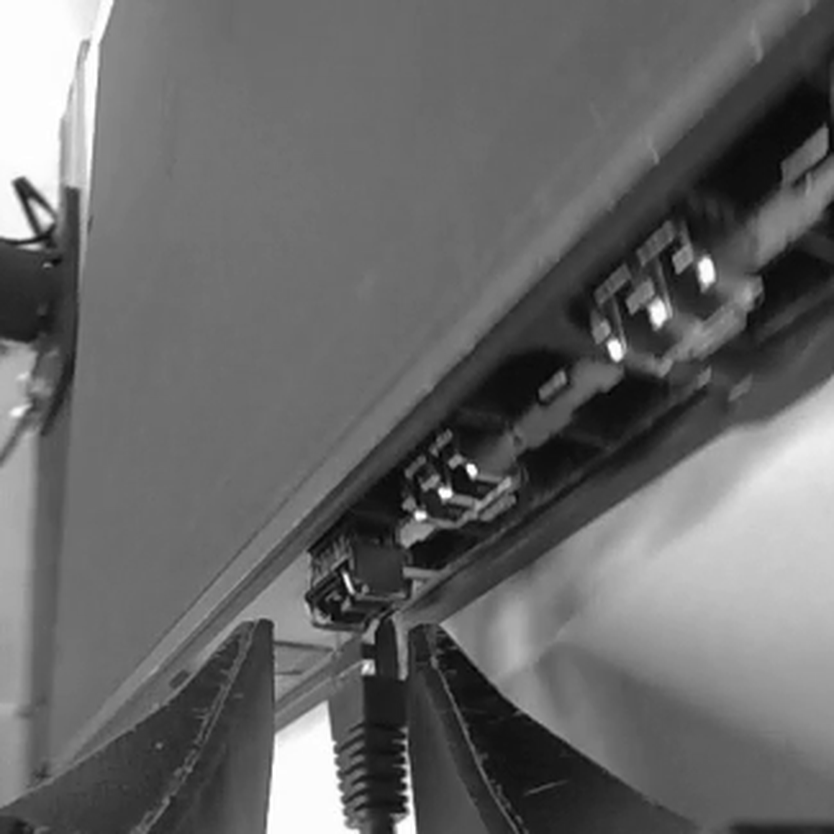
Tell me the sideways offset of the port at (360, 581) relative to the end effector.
Right 0.003 m
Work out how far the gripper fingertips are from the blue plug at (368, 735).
0.013 m
